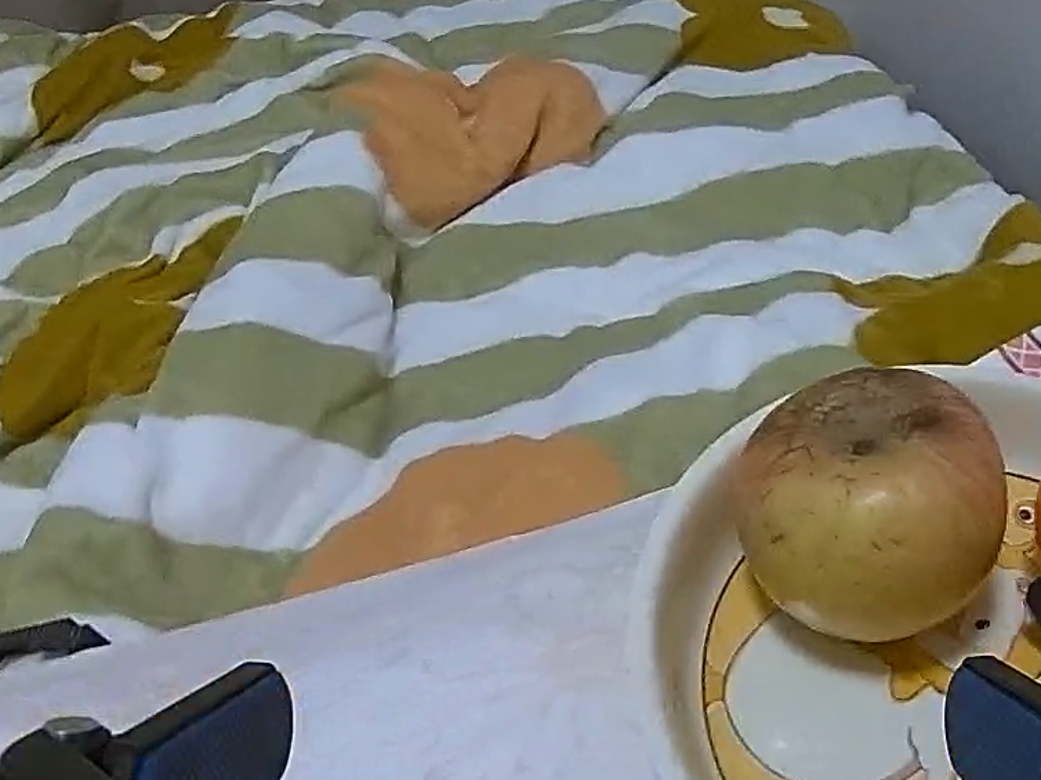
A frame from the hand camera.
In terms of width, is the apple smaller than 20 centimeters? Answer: yes
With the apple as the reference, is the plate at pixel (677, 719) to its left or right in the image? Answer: left
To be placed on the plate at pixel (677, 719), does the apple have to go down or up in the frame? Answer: down
